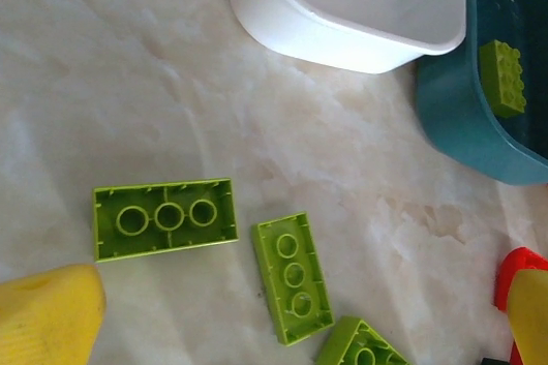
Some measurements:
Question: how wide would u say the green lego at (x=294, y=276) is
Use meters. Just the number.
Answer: 0.034

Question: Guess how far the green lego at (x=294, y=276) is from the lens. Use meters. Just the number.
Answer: 0.223

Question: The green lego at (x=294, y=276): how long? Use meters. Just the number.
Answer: 0.064

